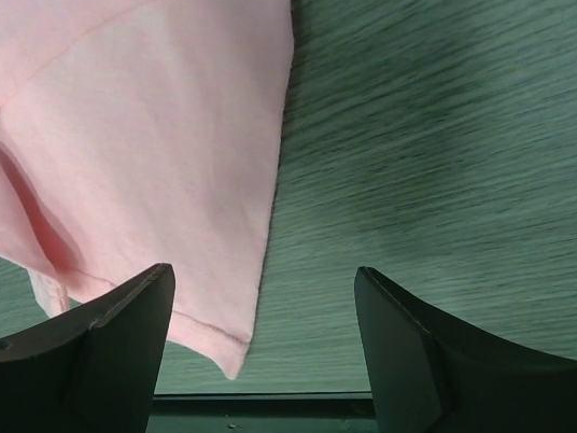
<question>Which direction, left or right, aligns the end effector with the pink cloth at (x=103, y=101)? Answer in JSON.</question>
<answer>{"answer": "left"}</answer>
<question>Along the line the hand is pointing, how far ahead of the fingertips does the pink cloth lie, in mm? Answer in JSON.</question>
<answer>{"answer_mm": 62}</answer>
